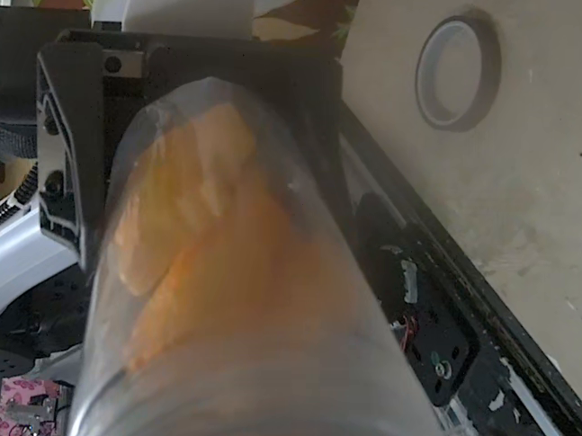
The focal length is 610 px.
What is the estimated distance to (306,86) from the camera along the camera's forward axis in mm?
206

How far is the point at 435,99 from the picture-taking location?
22.05 inches

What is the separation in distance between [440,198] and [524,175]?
9.8cm

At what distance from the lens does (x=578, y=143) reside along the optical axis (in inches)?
16.88

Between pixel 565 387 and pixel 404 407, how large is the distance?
1.268ft

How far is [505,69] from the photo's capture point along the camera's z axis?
49.0 cm

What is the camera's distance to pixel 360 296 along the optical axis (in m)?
0.12

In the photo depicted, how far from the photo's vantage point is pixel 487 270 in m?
0.50

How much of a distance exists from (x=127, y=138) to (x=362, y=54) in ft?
1.83

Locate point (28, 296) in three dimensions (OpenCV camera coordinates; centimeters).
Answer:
(-21.6, 5.9, 48.3)

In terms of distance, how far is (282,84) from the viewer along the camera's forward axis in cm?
21.1

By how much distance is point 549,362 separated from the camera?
1.494 ft

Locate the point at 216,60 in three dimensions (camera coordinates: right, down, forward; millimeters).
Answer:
(-27, -52, 207)

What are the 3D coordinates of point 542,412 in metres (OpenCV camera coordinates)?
(0.163, 0.116, 0.458)

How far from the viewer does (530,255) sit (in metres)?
0.47

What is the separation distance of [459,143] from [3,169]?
527mm

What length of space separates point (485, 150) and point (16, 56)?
371 millimetres
